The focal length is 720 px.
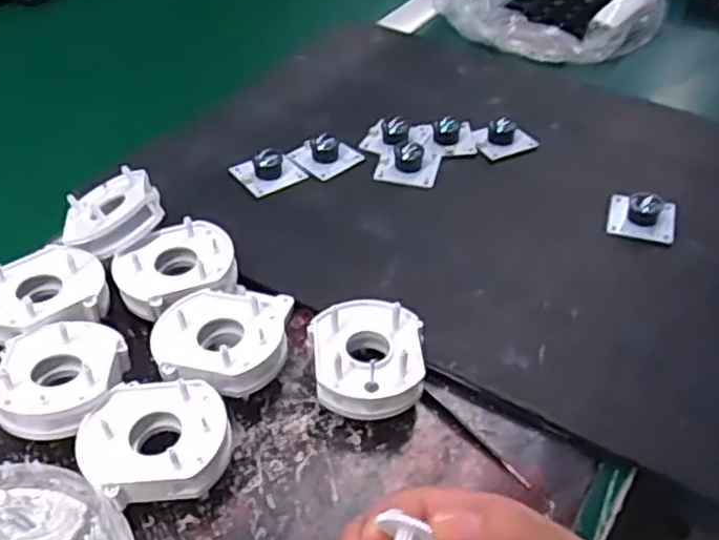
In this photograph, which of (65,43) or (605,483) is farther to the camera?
(65,43)

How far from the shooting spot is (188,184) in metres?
0.531

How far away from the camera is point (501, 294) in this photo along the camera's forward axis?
0.456 m

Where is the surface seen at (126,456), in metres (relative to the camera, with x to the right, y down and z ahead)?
(-0.110, 0.088, 0.334)

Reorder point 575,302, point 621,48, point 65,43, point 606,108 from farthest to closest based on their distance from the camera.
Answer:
1. point 65,43
2. point 621,48
3. point 606,108
4. point 575,302

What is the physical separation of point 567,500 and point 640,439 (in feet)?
0.188

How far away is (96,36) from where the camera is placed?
0.802 m

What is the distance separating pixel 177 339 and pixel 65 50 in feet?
1.726

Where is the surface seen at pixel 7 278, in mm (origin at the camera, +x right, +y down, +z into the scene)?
(-205, 5, 417)

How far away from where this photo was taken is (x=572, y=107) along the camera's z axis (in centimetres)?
62.3

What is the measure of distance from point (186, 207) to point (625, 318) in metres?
0.300

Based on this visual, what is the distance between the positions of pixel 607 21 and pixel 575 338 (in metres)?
0.416

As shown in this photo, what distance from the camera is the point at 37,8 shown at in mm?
789

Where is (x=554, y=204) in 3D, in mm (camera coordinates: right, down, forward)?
(142, -47, 535)

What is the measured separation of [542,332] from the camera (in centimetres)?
43.2

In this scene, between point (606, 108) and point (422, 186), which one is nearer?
point (422, 186)

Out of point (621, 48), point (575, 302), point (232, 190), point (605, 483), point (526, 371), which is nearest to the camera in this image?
point (605, 483)

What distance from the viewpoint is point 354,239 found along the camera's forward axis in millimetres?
491

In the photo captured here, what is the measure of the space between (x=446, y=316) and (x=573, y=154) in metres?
0.214

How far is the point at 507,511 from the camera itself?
0.762 ft

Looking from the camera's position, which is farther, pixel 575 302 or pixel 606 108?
pixel 606 108

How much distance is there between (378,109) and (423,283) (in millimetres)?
214

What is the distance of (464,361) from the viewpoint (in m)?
0.410
